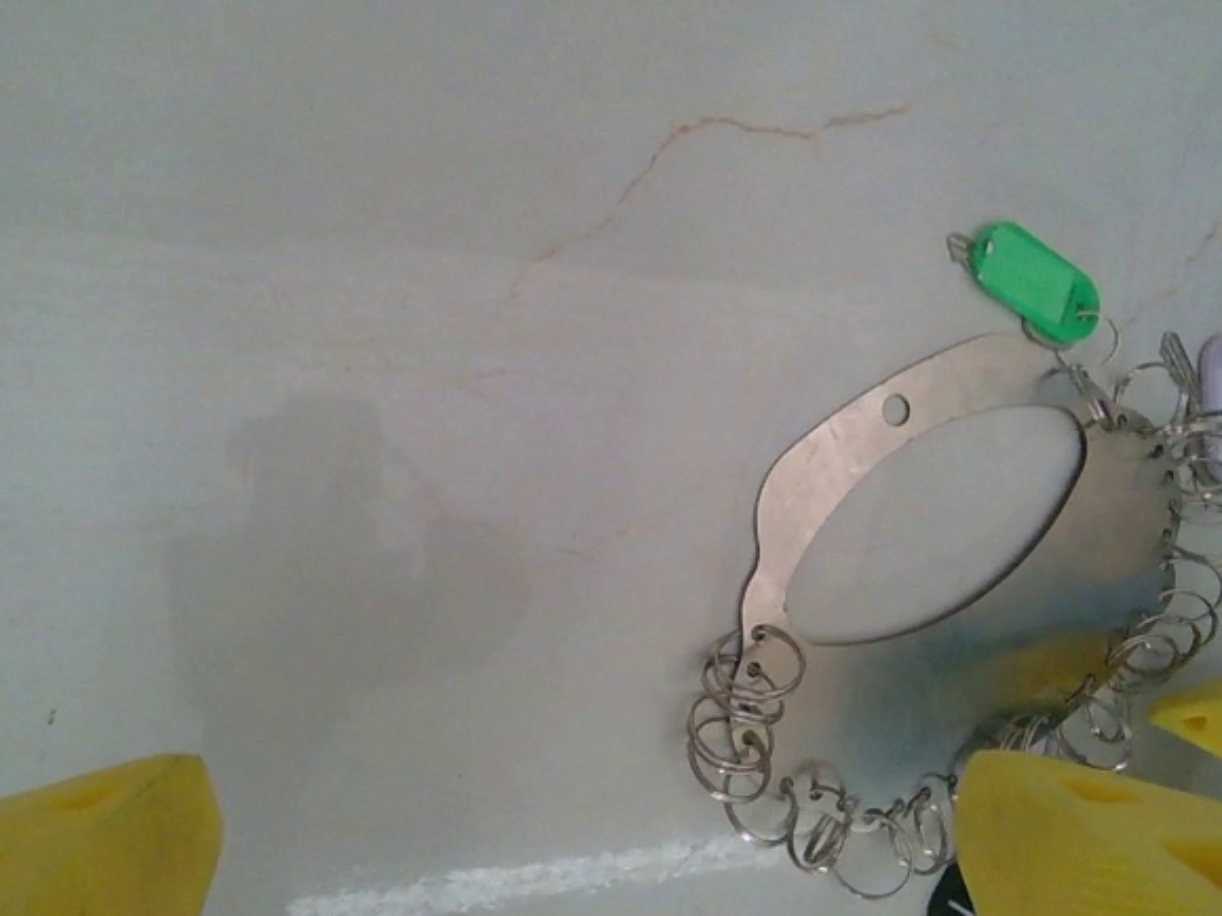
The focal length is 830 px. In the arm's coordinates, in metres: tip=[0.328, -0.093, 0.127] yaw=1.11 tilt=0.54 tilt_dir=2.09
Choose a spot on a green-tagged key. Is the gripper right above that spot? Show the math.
Green-tagged key: pixel (1016, 266)
Going straight down, the gripper lands at: (440, 632)
Offset right in the image ≈ 0.168 m
Offset up in the image ≈ 0.097 m
Image right, in the arm's axes = (cos(yaw), sin(yaw)) = (cos(1.11), sin(1.11)) = (0.445, 0.896)
Image up, in the arm's axes = (-sin(yaw), cos(yaw)) = (-0.896, 0.445)
Move = offset right · image right + offset up · image up = 0.168 · (0.445, 0.896) + 0.097 · (-0.896, 0.445) = (-0.012, 0.194) m
Target = tip + move = (0.328, -0.093) + (-0.012, 0.194) = (0.316, 0.101) m
Distance to move = √((-0.012)² + 0.194²) = 0.194 m
Lined up (within 0.02 m)? 0.194 ≥ 0.02, so no
